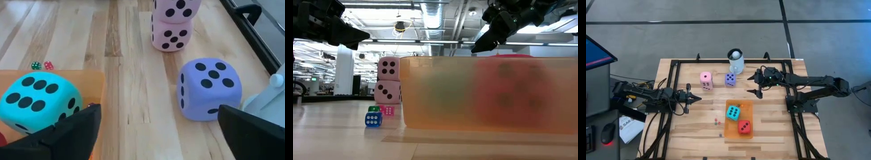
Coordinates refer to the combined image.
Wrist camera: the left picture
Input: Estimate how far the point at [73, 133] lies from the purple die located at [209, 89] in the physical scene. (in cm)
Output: 21.3 centimetres
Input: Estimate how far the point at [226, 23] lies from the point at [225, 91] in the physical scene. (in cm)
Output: 32.3 centimetres
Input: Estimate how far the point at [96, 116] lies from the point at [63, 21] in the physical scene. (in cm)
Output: 45.2 centimetres
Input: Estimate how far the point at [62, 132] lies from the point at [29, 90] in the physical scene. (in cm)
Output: 20.7 centimetres
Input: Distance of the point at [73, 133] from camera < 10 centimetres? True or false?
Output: true
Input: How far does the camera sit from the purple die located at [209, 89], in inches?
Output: 9.7 inches
